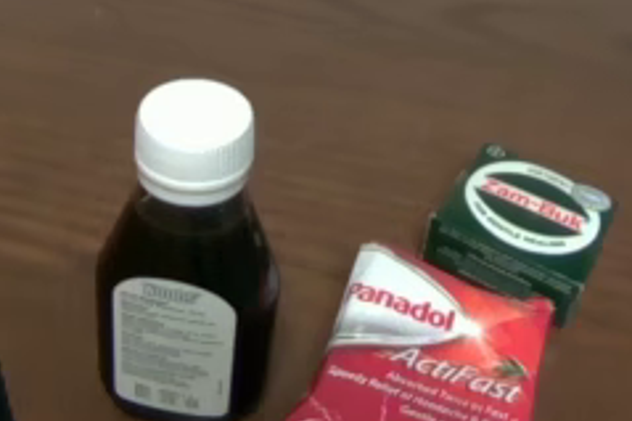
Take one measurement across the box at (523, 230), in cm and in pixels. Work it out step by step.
Physical size ≈ 6.0 cm
Opposite edges: (450, 196), (593, 264)
Size in the image = √((593 - 450)² + (264 - 196)²) = 158 px
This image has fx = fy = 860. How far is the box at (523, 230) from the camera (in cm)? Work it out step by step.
Depth = focal length · physical size / size in the image = 860 · 6.0 / 158 = 32.7 cm
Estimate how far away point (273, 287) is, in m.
0.256
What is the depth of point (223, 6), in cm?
49.2
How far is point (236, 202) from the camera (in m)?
0.230
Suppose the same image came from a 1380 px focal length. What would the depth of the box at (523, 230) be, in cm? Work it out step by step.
Depth = focal length · physical size / size in the image = 1380 · 6.0 / 158 = 52.4 cm
